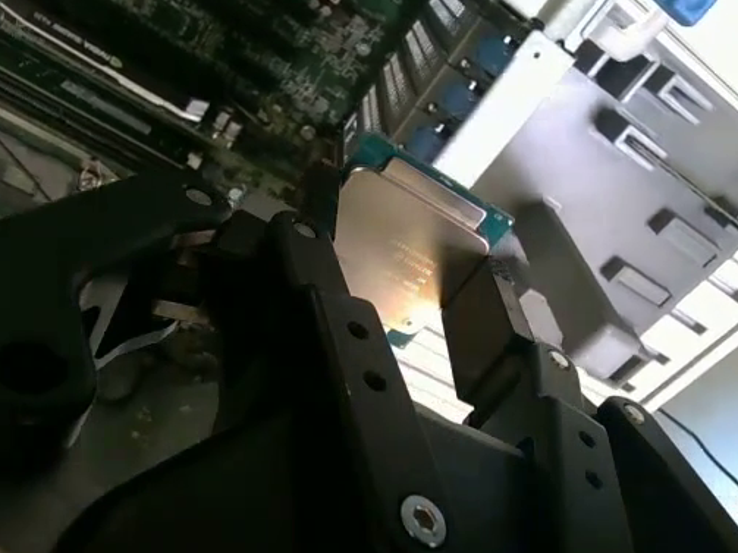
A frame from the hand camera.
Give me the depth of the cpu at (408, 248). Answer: 6 inches.
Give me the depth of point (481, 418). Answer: 5 inches.
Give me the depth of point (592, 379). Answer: 19 inches.
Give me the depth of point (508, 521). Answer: 3 inches.
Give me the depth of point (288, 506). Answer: 3 inches.
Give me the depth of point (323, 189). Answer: 5 inches.
